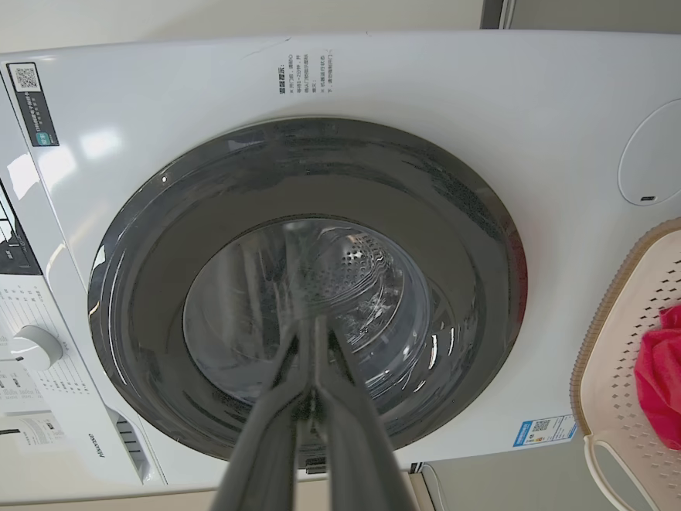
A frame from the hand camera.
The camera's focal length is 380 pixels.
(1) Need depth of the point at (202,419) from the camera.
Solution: about 0.483 m
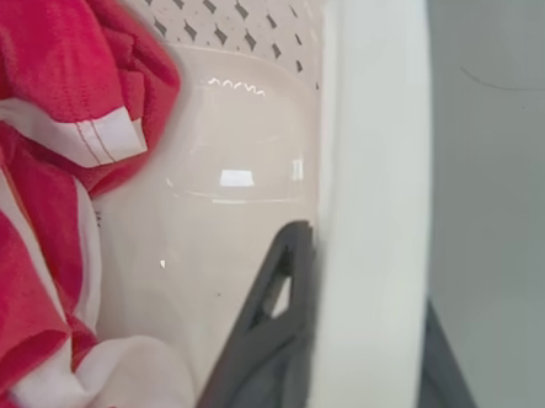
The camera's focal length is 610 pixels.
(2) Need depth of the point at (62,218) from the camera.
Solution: about 0.207 m
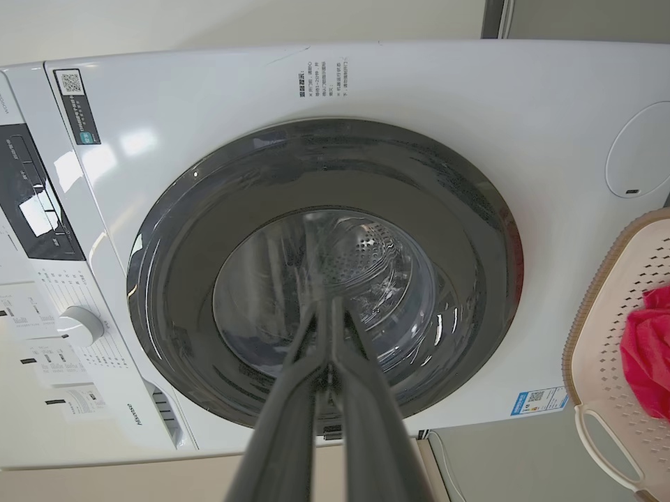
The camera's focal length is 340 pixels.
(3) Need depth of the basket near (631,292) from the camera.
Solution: about 0.411 m
